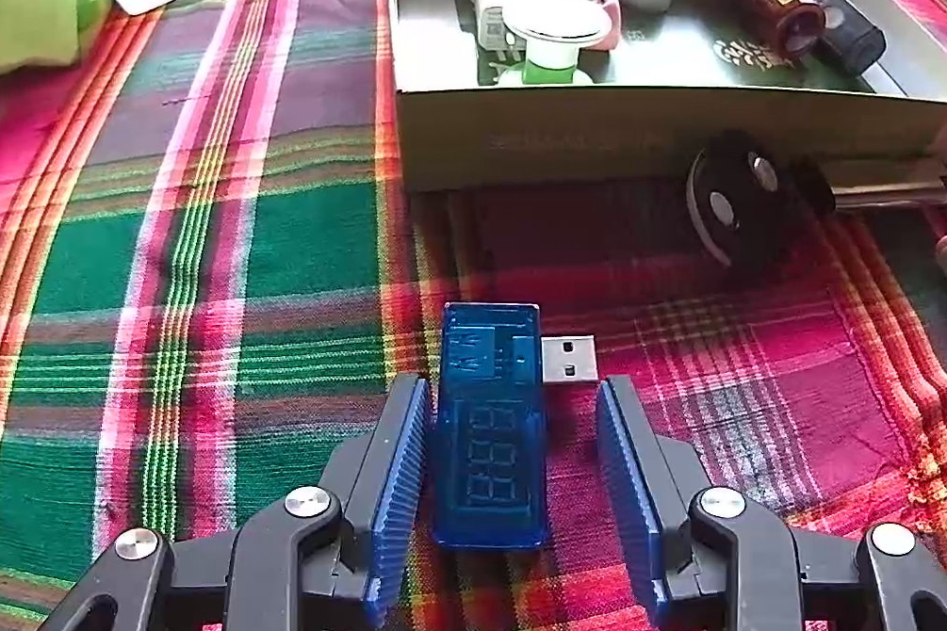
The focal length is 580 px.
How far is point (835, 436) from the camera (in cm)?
12.6
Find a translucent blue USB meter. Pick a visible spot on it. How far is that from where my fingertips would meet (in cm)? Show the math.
Where the fingertips would meet: at (507, 394), depth ~ 13.1 cm
Translucent blue USB meter: at (491, 416), depth ~ 11.5 cm
Ahead = object depth - fingertip depth = 11.5 - 13.1 = -1.6 cm
Right of the fingertips ~ -0.3 cm
Down from the fingertips ~ 0.1 cm
Total distance = sqrt(ahead**2 + right**2 + down**2) = sqrt((-1.6)**2 + (-0.3)**2 + 0.1**2) = 1.6 cm
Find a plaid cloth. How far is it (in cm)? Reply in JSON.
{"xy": [124, 293], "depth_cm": 14.0}
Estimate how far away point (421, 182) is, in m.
0.162
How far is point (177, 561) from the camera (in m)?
0.063
